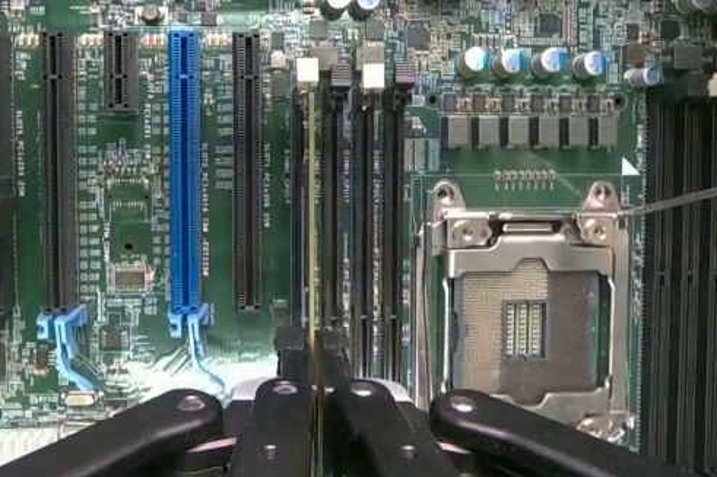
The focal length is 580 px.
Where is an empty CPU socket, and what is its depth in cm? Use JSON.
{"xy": [527, 324], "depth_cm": 20.0}
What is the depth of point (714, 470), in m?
0.20
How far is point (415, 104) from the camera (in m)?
0.20
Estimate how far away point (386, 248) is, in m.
0.20
